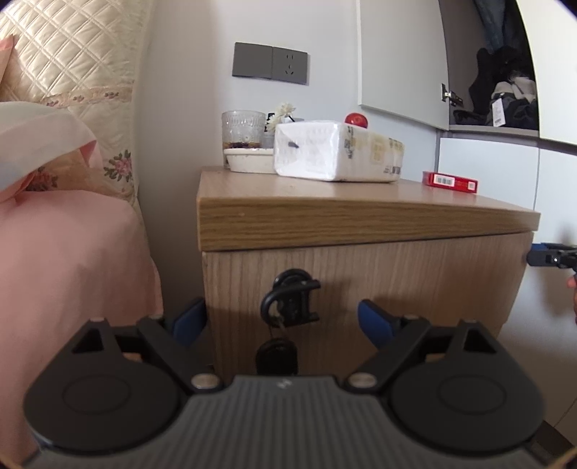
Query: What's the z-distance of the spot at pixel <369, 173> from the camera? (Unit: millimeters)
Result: 257 millimeters
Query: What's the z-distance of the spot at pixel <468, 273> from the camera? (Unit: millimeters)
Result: 202 millimeters
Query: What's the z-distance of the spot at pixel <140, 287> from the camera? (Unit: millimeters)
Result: 266 millimeters
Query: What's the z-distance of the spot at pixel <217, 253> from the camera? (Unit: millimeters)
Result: 129 millimeters
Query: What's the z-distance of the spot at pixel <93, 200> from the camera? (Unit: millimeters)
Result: 273 millimeters
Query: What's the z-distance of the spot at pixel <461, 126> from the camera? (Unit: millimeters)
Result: 632 millimeters
